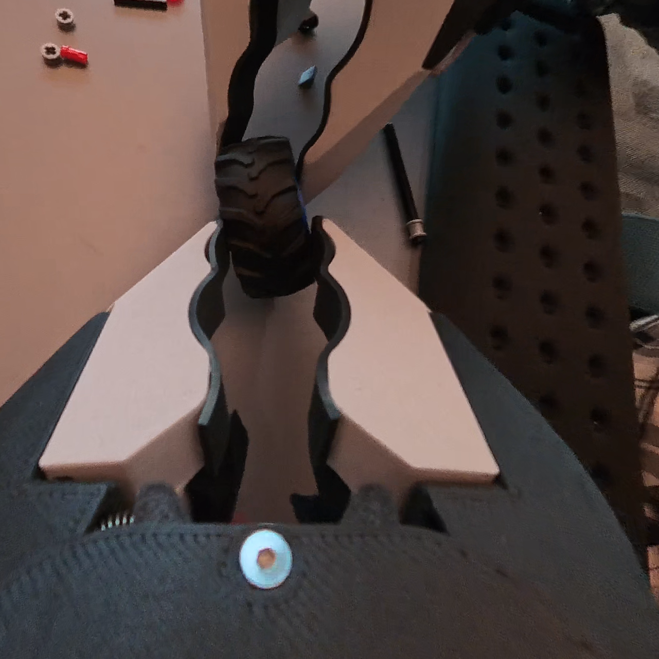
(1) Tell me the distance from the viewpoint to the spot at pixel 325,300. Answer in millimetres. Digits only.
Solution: 107
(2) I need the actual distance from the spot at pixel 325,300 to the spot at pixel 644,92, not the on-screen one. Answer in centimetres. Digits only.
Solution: 198.0
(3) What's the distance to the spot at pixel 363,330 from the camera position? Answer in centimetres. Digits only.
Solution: 9.1
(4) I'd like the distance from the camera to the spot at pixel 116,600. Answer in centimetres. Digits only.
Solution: 4.7
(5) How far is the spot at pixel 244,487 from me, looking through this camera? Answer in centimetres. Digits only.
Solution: 15.6
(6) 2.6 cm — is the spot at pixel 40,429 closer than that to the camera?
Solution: No
